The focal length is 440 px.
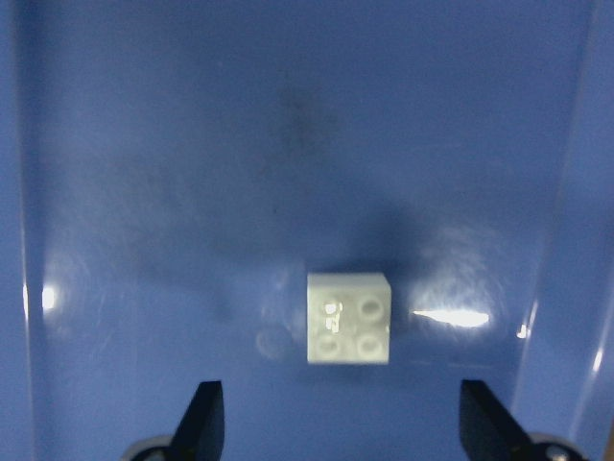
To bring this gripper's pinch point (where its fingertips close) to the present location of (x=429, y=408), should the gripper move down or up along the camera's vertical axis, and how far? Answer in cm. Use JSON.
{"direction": "down", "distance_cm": 2.5}

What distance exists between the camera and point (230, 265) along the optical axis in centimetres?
19.4

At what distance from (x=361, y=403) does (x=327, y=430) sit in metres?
0.021

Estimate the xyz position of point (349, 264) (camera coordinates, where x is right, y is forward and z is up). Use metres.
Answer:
(0.018, 0.195, -0.014)

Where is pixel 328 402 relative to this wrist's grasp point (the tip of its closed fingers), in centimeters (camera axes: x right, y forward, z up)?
(-0.4, 4.6, -2.1)

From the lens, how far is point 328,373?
20.4 centimetres

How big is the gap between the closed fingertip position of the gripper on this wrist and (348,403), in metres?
0.051

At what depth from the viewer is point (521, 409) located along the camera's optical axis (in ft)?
0.689

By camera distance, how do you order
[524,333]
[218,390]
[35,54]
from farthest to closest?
[524,333]
[35,54]
[218,390]

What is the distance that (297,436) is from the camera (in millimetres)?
209

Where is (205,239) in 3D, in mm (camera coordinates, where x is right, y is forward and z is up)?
(-45, 192, -3)

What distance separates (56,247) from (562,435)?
246mm

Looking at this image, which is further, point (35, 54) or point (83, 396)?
point (83, 396)

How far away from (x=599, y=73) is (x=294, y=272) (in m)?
0.145

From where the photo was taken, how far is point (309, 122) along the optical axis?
0.600 ft

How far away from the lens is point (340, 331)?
17.3 cm

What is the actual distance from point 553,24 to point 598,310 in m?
0.124

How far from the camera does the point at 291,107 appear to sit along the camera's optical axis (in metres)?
0.182

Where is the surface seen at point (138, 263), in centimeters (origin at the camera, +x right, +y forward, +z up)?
(-7.4, 19.3, -1.4)

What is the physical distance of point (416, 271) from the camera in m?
0.196

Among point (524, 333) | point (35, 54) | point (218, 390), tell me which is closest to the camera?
point (218, 390)

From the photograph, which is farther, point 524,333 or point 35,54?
point 524,333

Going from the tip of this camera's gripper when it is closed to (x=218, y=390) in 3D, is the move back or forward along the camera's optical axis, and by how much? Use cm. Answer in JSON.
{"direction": "back", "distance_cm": 1.9}

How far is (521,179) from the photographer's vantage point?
0.188 m

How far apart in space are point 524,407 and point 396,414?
0.061 m

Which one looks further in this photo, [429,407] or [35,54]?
[429,407]
